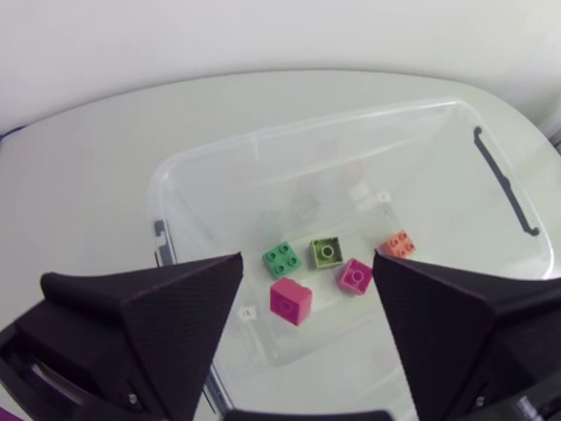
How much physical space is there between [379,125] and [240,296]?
0.23 metres

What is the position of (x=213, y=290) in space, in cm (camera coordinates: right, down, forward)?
(-2.3, 2.7, 8.4)

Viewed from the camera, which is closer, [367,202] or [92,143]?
[367,202]

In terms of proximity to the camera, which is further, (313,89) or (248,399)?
(313,89)

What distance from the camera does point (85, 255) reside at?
28.1 cm

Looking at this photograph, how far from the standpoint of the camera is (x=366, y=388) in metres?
0.25

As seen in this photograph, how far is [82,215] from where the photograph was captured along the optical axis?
300 mm

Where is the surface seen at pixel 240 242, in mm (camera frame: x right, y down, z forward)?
(-41, 32, 263)

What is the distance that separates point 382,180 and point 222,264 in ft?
0.76

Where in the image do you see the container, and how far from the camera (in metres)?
(295, 130), 0.163 metres

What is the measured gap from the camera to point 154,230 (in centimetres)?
13.5

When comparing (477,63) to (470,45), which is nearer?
(470,45)

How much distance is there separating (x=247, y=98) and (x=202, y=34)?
0.435ft

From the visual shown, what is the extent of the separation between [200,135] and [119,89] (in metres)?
0.21

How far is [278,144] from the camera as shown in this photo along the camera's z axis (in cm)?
16.7

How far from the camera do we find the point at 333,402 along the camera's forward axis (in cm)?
24.3

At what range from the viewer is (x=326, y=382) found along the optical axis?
25.3 centimetres

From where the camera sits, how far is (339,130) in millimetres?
177
